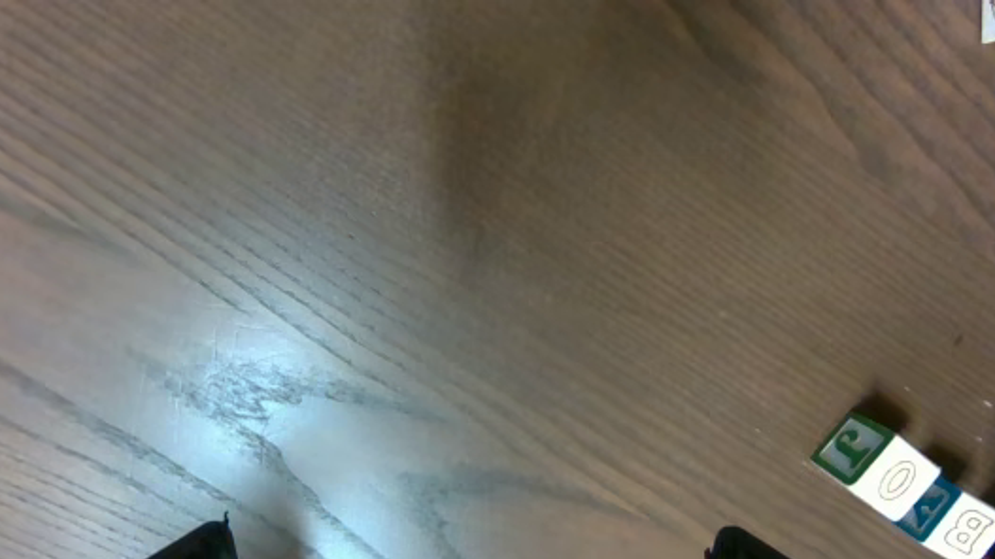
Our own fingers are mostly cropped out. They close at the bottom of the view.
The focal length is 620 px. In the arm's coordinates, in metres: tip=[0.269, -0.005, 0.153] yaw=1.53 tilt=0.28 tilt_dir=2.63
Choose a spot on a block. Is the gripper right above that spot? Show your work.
Block: pixel (869, 459)
Spot straight below the gripper: (420, 340)
Offset right in the picture: about 0.190 m
Offset up in the picture: about -0.049 m
Picture right, in the arm's axes = (cos(yaw), sin(yaw)) = (cos(1.53), sin(1.53)) = (0.041, 0.999)
Picture up, in the arm's axes = (-sin(yaw), cos(yaw)) = (-0.999, 0.041)
Move = offset right * picture right + offset up * picture up = 0.190 * (0.041, 0.999) + (-0.049) * (-0.999, 0.041) = (0.057, 0.188) m
Goal = tip + move = (0.269, -0.005) + (0.057, 0.188) = (0.326, 0.183) m
Distance to move = sqrt(0.057^2 + 0.188^2) = 0.196 m
Lined up (within 0.02 m)? 0.196 >= 0.02, so no
